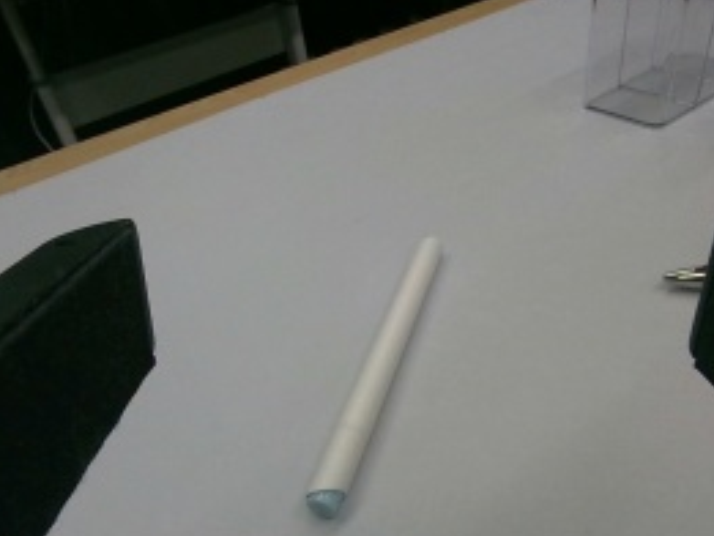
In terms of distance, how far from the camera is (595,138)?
37.4 cm

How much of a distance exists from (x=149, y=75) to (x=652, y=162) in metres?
1.76

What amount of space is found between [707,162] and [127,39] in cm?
204.6

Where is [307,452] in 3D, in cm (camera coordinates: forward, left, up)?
(21.9, 1.8, -6.8)

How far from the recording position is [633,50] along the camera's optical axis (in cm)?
36.4

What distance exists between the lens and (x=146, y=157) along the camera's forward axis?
44.5cm

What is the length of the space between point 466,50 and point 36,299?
0.53 m

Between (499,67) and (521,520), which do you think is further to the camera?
(499,67)

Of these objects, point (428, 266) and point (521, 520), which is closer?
point (521, 520)

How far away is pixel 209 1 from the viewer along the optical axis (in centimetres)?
215.3

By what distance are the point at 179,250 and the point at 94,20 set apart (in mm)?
1865

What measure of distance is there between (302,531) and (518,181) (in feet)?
0.76

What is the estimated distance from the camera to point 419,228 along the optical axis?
0.32 m

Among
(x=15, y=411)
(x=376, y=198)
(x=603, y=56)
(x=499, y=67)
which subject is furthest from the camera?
(x=499, y=67)

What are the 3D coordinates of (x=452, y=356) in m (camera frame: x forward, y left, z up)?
(0.245, -0.040, -0.037)

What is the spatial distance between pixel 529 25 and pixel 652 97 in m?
0.23

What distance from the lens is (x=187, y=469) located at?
0.728ft

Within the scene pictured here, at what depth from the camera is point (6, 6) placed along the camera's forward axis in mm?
1517

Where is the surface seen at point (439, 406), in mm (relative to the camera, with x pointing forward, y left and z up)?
(227, -32, -53)

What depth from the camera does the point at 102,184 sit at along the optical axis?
0.42 m

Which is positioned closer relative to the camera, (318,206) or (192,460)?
(192,460)

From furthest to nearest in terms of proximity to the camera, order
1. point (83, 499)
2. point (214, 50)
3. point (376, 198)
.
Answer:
point (214, 50) → point (376, 198) → point (83, 499)

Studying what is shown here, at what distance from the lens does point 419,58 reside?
1.754 ft
